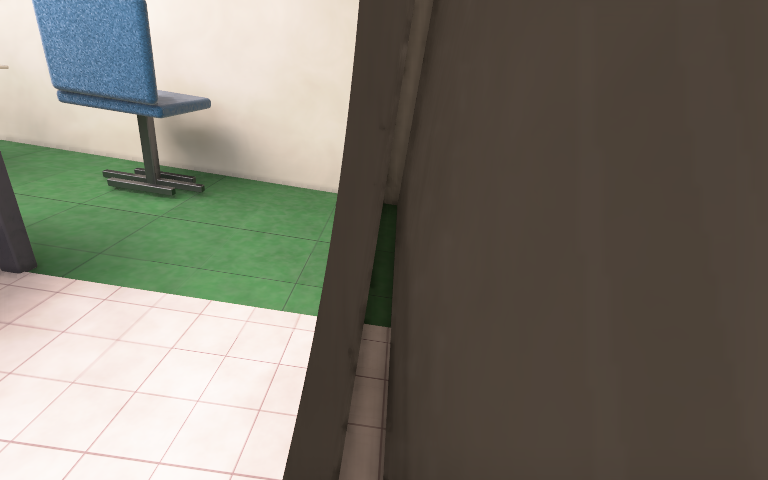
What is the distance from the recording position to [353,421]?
0.934m

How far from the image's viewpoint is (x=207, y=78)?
7.274 feet

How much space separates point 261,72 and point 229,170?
2.265 feet

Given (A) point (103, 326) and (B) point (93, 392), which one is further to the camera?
(A) point (103, 326)

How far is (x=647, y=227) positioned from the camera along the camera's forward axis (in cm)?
13.2

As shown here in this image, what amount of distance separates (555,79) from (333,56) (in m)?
2.177

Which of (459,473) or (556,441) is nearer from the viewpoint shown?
(556,441)

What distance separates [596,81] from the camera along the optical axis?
182 mm

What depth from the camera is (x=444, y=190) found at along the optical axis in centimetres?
59.7

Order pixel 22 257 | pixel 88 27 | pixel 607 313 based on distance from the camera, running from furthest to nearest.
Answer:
pixel 88 27
pixel 22 257
pixel 607 313

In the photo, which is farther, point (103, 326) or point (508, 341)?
point (103, 326)

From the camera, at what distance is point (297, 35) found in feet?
6.854

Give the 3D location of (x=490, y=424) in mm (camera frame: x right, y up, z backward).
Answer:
(74, -128, -248)

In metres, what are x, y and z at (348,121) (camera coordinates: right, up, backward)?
(-0.002, 0.006, -0.019)

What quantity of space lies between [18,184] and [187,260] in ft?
4.063

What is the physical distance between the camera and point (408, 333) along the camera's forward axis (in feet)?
2.537

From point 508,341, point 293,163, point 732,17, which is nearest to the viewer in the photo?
point 732,17

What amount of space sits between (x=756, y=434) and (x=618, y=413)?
0.159ft

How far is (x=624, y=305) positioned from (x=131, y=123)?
294.7 centimetres

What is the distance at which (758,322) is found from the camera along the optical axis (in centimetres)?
9.0

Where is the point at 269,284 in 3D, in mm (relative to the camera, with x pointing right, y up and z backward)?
(-459, -178, -1433)

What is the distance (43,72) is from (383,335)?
2.745m

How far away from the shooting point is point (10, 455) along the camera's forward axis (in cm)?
74.7
